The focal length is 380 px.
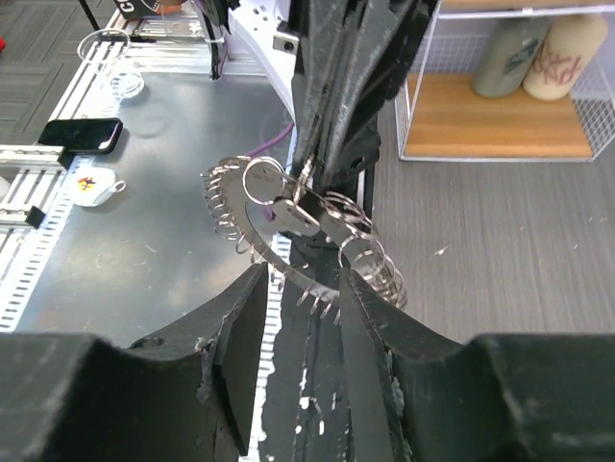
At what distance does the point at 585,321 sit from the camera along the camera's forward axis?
47.4 cm

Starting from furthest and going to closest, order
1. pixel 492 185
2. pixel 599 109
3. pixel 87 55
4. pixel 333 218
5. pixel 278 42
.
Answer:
1. pixel 87 55
2. pixel 599 109
3. pixel 492 185
4. pixel 278 42
5. pixel 333 218

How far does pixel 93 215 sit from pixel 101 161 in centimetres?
10.6

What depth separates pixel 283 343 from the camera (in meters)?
0.48

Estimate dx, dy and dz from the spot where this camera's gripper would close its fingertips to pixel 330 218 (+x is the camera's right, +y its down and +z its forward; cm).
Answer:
(1.3, -2.3, 3.0)

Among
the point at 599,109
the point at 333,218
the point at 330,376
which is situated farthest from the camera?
the point at 599,109

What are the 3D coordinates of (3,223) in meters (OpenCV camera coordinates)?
(-0.468, -0.010, 0.570)

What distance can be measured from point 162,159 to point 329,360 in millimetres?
423

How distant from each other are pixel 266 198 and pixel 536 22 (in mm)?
551

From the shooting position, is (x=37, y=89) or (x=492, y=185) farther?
(x=37, y=89)

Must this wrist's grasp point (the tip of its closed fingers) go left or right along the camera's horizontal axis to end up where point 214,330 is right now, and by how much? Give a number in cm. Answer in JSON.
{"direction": "left", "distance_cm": 1.8}

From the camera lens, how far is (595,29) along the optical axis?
522mm

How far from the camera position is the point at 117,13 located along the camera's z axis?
826 millimetres

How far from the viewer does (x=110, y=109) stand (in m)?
0.69

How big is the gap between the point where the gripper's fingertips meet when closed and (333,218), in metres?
0.04

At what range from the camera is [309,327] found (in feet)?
1.61

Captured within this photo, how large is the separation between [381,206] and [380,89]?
1.247 ft

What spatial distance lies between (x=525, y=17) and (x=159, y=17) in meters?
0.71

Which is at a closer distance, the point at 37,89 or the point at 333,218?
the point at 333,218

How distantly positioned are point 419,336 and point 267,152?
0.58 m

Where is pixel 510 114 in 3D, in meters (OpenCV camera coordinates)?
(0.337, -0.194, 0.622)

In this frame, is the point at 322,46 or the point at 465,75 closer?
the point at 322,46

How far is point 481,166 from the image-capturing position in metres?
0.59

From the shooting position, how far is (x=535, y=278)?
503mm

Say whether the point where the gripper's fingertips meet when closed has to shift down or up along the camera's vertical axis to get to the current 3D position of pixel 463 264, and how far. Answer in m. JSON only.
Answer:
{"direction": "down", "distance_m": 0.028}

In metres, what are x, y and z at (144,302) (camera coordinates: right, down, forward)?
(-0.226, 0.099, 0.516)

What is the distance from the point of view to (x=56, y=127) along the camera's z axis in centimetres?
65.9
